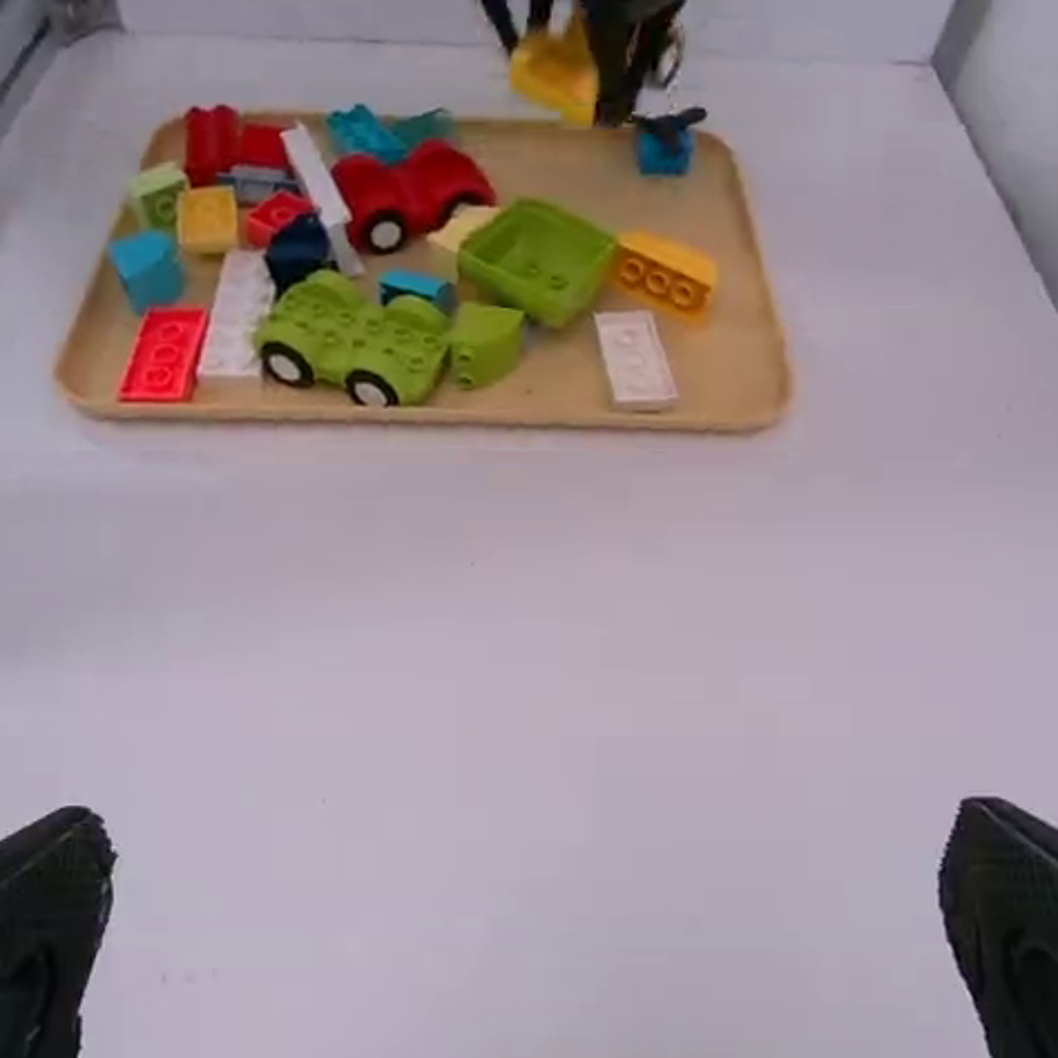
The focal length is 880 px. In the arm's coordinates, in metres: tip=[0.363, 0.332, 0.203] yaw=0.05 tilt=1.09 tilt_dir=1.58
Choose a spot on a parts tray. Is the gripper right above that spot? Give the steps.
Parts tray: at (737, 356)
Where the gripper would land: below the picture
Gap right in the picture: about 0.128 m
Gap up in the picture: about 0.335 m
Picture right, in the arm's axes = (cos(yaw), sin(yaw)) = (cos(0.05), sin(0.05)) = (0.999, 0.050)
Picture up, in the arm's axes = (-sin(yaw), cos(yaw)) = (-0.050, 0.999)
Move = gap right * picture right + gap up * picture up = 0.128 * (0.999, 0.050) + 0.335 * (-0.050, 0.999) = (0.111, 0.341) m
New position = tip + move = (0.363, 0.332) + (0.111, 0.341) = (0.474, 0.673) m
Distance to move = sqrt(0.111^2 + 0.341^2) = 0.359 m
Lined up (within 0.02 m)? 0.359 >= 0.02, so no
